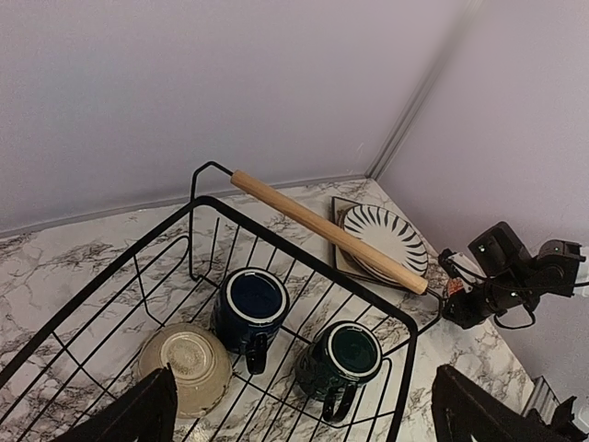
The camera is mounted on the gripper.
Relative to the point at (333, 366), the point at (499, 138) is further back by 25 cm.
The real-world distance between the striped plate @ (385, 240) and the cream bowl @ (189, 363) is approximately 46 cm.
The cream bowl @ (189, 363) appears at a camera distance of 29 cm.
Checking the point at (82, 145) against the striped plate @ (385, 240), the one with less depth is the point at (82, 145).
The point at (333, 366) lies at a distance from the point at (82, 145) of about 45 cm.
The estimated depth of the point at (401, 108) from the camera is 72 cm.
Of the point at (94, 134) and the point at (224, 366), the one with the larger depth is the point at (94, 134).
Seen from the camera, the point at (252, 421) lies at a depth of 34 cm.
